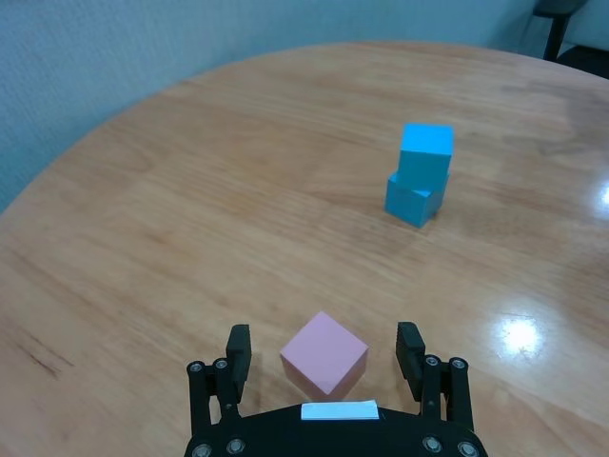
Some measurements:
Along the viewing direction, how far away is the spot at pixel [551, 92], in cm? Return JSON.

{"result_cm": 35.8}

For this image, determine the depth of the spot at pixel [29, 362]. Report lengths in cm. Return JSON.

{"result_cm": 21.7}

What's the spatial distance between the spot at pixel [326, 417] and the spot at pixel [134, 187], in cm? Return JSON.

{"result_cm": 27.7}

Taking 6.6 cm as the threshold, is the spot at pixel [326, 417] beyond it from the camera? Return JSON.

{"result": true}

